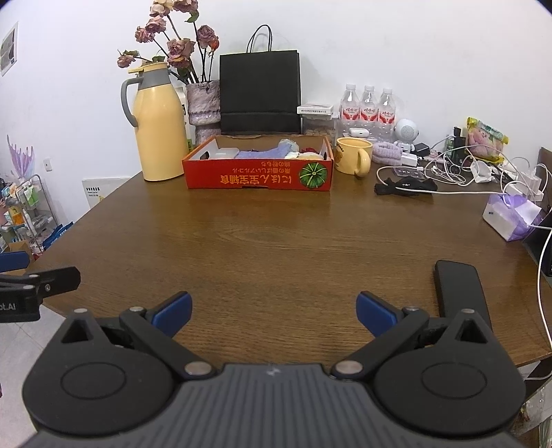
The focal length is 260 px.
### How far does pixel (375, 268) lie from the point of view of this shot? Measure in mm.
336mm

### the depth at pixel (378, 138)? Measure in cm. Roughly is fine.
75cm

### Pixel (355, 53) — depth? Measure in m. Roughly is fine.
0.65m

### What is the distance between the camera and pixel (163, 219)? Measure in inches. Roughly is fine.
18in

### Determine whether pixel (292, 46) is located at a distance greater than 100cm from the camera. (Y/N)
N

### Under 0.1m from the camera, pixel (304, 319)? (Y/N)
N

